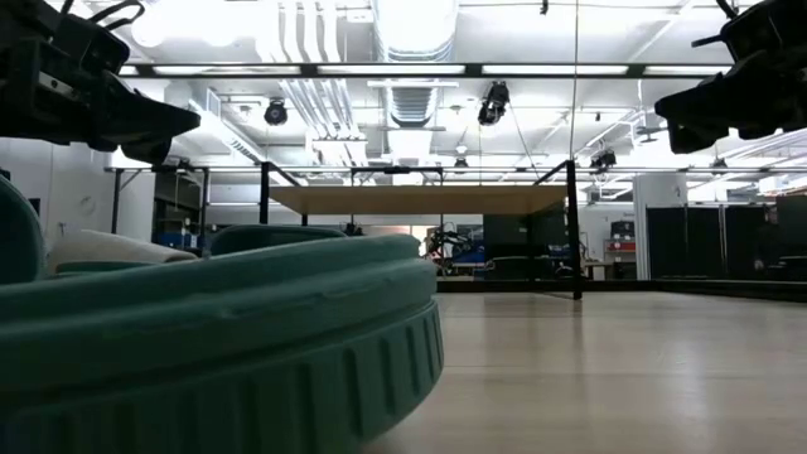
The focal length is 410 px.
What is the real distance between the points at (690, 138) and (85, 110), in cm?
58.9
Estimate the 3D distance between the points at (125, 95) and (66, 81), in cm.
4.8
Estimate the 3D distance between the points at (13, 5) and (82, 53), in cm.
8.4
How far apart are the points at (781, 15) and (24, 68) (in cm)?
59.0
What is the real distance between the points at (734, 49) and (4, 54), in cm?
60.3
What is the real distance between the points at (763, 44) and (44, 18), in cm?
66.0
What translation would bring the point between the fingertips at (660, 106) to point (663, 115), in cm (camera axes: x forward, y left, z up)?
0.1, -0.4, -0.7
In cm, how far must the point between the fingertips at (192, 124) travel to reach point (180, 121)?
1.0
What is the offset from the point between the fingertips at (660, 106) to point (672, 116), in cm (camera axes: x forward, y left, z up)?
0.1, -1.1, -0.9
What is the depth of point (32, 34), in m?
0.385
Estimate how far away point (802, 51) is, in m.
0.335
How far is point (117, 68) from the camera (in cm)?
41.0
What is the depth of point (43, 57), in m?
0.320
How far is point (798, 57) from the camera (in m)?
0.318
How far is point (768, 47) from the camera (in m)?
0.355
